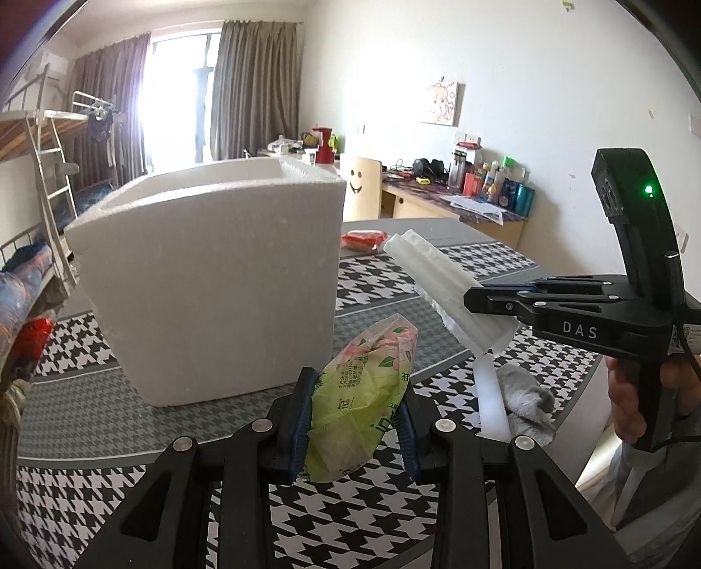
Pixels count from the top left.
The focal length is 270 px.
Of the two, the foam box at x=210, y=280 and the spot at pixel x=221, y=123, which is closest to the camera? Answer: foam box at x=210, y=280
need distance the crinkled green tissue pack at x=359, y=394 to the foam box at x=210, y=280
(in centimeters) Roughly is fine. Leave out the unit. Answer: 10
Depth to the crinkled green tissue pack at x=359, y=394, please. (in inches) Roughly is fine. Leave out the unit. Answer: 4
